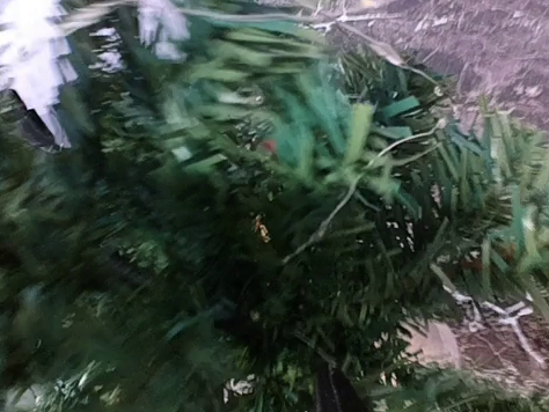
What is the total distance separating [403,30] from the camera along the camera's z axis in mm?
443

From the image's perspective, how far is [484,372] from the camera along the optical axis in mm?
253

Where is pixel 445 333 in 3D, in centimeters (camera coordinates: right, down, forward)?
(13.5, 10.2, 28.5)

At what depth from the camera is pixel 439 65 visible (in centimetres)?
38.9

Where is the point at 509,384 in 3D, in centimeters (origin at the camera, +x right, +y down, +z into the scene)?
(17.1, 13.3, 23.6)

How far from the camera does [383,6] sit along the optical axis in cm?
48.2

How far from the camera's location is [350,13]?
0.52 m

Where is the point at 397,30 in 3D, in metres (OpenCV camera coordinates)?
(0.156, -0.218, 0.449)

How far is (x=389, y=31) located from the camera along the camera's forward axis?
45.6cm

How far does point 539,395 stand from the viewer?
0.22 m

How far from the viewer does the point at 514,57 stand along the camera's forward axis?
331 mm

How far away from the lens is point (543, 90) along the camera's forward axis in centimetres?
30.1
